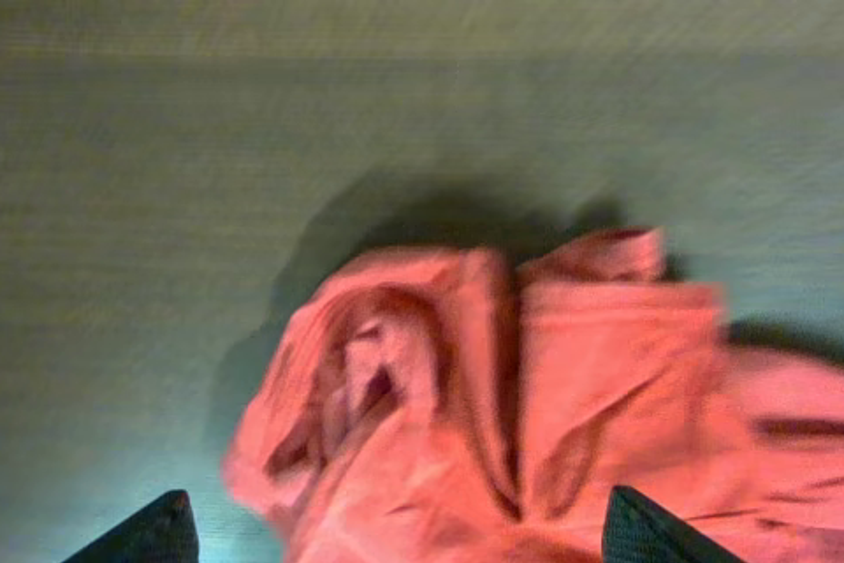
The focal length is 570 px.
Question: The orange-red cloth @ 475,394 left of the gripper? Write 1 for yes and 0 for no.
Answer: 0

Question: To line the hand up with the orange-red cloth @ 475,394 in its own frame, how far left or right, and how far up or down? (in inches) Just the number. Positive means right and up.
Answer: 1.2, -2.4

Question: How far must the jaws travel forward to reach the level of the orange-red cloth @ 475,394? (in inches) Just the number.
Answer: 5.1

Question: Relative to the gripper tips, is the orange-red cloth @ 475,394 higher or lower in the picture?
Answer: higher

